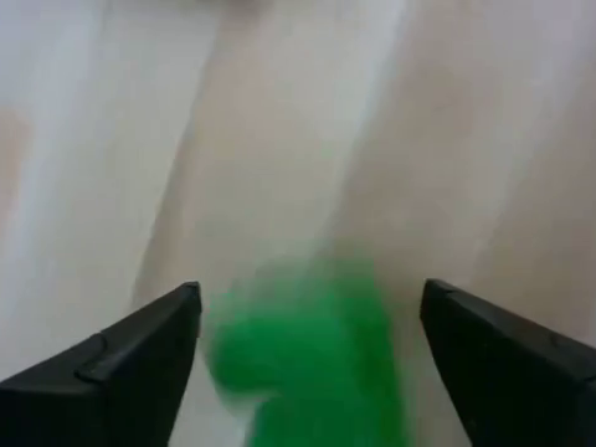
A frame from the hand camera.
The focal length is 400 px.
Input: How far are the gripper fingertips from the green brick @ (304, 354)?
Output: 1.5cm.
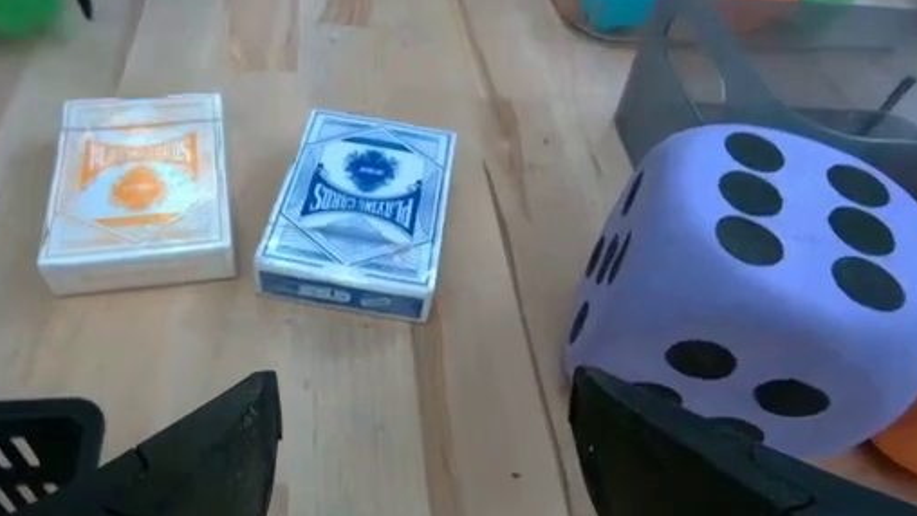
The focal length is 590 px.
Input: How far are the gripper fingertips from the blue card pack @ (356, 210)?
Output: 13.5cm.
